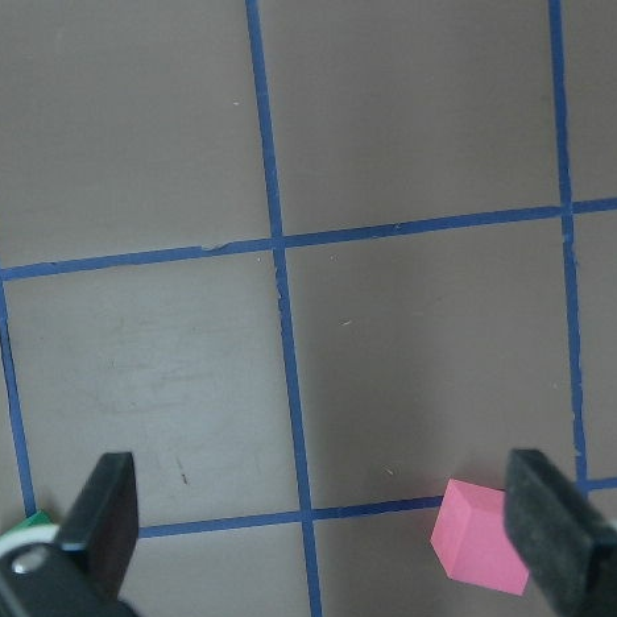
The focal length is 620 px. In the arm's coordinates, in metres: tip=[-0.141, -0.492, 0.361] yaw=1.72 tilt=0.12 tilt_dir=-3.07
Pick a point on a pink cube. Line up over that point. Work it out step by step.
Pink cube: pixel (477, 554)
Where the gripper would land: (295, 325)
Error right in the picture ≈ 0.137 m
Error up in the picture ≈ -0.171 m
Picture right, in the arm's axes = (cos(yaw), sin(yaw)) = (cos(1.72), sin(1.72)) = (-0.149, 0.989)
Picture up, in the arm's axes = (-sin(yaw), cos(yaw)) = (-0.989, -0.149)
Move = error right × picture right + error up × picture up = 0.137 × (-0.149, 0.989) + (-0.171) × (-0.989, -0.149) = (0.149, 0.161) m
Goal = tip + move = (-0.141, -0.492) + (0.149, 0.161) = (0.008, -0.331) m
Length of the move = √(0.149² + 0.161²) = 0.219 m
Lined up before moving (within 0.02 m)? 0.219 ≥ 0.02, so no
